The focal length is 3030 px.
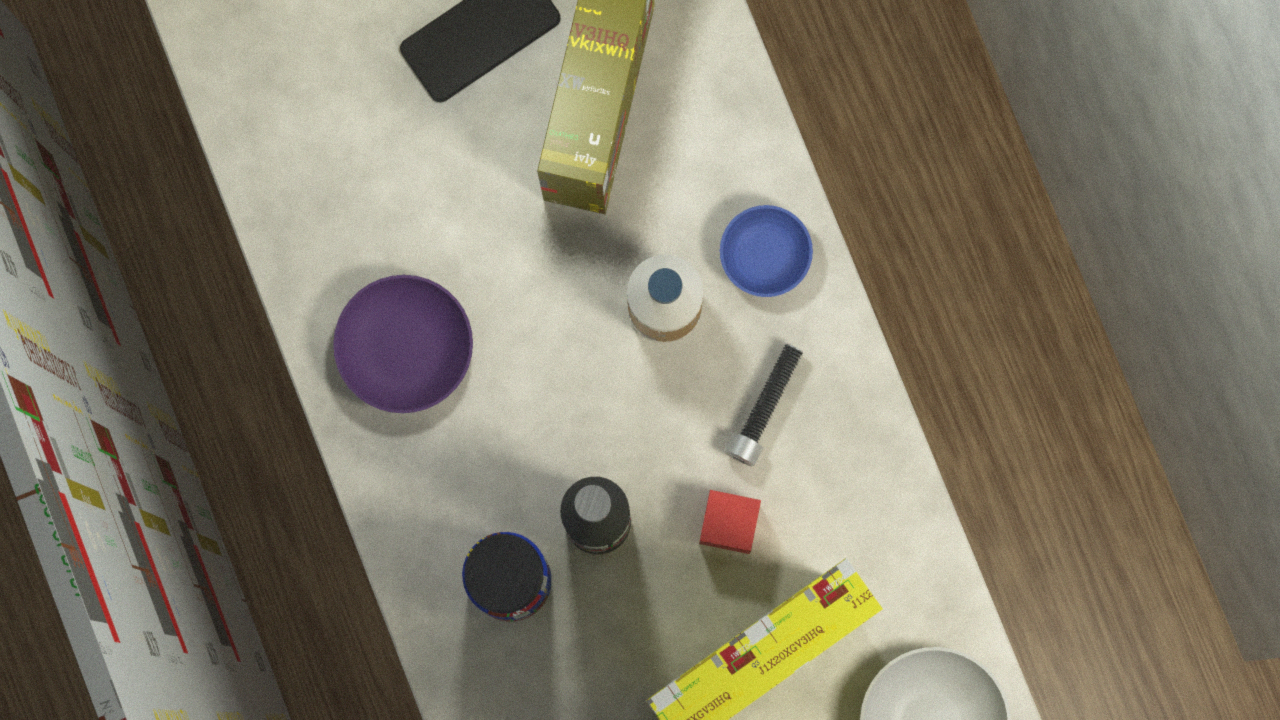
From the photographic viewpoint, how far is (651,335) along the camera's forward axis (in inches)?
107.48

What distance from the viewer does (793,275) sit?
108.93 inches

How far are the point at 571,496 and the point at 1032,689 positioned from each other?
0.984 meters

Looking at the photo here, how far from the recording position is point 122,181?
348.0 cm

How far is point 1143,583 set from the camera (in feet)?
11.214

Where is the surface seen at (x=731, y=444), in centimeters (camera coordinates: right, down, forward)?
(8.3, 7.6, 273.4)

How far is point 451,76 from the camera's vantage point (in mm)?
2795

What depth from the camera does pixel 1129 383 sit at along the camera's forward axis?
3.434 m

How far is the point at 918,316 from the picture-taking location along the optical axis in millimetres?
3456

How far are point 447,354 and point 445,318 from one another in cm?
3.3

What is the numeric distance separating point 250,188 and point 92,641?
1.905ft

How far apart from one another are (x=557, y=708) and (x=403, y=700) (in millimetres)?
705

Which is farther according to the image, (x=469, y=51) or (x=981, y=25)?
(x=981, y=25)

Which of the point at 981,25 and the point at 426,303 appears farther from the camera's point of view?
the point at 981,25

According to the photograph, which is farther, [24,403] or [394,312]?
[394,312]

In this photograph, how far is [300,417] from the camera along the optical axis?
11.307ft

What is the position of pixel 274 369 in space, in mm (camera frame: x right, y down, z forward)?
(-417, 11, 3453)

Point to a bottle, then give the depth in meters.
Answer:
[664, 298], 2.634 meters
